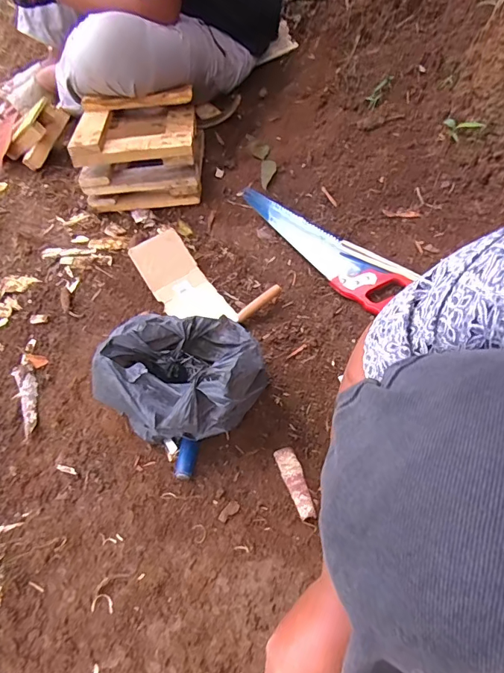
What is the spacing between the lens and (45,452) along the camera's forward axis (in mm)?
710

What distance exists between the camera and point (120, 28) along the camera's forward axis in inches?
36.14

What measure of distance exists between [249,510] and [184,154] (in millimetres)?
690

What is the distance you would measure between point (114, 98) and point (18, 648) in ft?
3.375

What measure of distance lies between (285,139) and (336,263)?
1.326ft

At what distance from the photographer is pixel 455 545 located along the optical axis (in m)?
0.134

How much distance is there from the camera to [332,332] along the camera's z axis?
0.733 meters

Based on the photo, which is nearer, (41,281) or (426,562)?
(426,562)

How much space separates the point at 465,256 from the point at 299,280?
572mm

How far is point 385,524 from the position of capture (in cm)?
15.4

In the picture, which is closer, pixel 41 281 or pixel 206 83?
pixel 41 281

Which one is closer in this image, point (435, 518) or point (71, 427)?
point (435, 518)

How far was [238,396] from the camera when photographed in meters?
0.535

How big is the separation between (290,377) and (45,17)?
4.280ft

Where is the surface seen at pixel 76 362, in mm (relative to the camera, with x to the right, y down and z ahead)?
(-311, 47, 774)

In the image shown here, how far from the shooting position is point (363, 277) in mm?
765

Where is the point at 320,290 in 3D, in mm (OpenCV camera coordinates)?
(126, -84, 798)

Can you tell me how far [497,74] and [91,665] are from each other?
1.097 metres

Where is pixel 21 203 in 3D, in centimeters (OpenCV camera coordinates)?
(-56.4, -32.7, 107.4)

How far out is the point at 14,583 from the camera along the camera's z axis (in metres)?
0.622

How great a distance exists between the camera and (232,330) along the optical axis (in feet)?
2.100

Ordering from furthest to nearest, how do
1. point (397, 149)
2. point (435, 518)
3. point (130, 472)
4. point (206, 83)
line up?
point (206, 83) → point (397, 149) → point (130, 472) → point (435, 518)

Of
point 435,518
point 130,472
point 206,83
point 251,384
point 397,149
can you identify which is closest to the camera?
point 435,518
